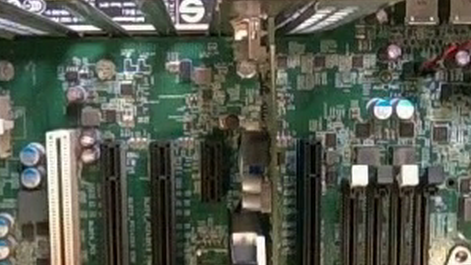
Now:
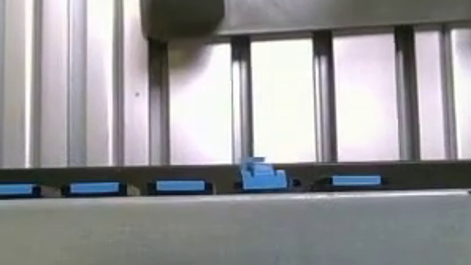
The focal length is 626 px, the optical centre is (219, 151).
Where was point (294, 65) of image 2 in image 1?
out of view
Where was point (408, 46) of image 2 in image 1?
out of view
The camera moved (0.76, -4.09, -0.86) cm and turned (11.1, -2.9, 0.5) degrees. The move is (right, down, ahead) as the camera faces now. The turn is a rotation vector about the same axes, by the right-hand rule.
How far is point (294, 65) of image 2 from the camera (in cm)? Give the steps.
Same point in image 1: out of view, so can't triangulate
Depth by eye ≈ 29.9 cm
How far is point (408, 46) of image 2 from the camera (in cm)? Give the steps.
Same point in image 1: out of view, so can't triangulate
Depth by eye ≈ 30.0 cm
